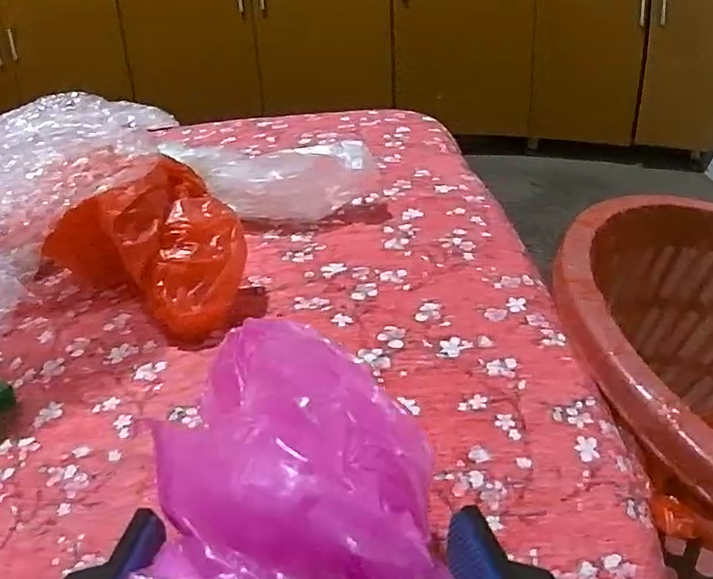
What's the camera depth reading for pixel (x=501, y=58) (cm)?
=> Approx. 149.7 centimetres
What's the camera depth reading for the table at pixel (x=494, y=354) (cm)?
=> Approx. 20.6 centimetres
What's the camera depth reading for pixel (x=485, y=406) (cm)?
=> Approx. 18.4 centimetres
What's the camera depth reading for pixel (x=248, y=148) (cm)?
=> Approx. 39.4 centimetres
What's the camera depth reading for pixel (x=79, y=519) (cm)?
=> Approx. 14.6 centimetres
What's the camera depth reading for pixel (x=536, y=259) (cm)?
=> Approx. 119.7 centimetres
